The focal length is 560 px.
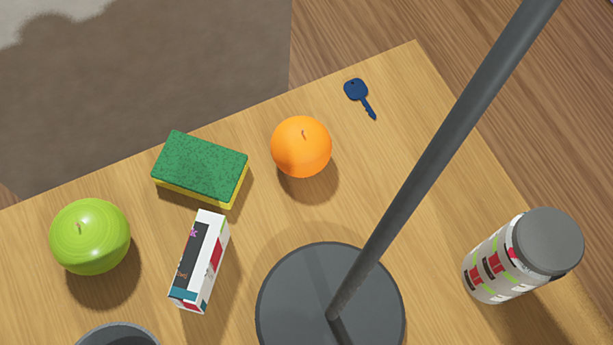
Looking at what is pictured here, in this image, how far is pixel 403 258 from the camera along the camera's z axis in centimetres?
61.1

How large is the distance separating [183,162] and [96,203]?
10.3cm

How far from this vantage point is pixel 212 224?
54.4 cm

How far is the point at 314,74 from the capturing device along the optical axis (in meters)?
1.592

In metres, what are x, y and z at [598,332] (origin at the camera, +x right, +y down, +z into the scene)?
(0.310, 0.170, 0.592)

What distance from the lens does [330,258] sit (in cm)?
58.9

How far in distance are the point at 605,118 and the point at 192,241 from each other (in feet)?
4.733

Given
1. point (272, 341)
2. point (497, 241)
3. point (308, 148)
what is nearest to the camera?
point (497, 241)

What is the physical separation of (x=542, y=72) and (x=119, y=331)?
4.899ft

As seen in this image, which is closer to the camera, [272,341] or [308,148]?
[272,341]

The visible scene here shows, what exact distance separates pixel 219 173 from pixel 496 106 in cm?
117.9

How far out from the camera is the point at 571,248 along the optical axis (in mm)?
466

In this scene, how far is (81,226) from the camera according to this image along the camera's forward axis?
533 millimetres

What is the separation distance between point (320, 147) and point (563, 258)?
25.7 centimetres

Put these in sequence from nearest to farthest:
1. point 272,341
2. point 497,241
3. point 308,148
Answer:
point 497,241 → point 272,341 → point 308,148

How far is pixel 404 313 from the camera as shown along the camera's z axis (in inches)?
22.65

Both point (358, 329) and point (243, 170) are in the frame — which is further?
point (243, 170)

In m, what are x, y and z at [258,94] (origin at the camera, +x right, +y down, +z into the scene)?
(-0.121, -0.199, 1.417)

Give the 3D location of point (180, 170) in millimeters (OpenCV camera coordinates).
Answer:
(-136, -2, 606)

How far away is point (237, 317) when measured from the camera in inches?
22.75

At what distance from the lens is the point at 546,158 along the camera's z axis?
5.017ft

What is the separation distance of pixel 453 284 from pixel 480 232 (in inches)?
2.73
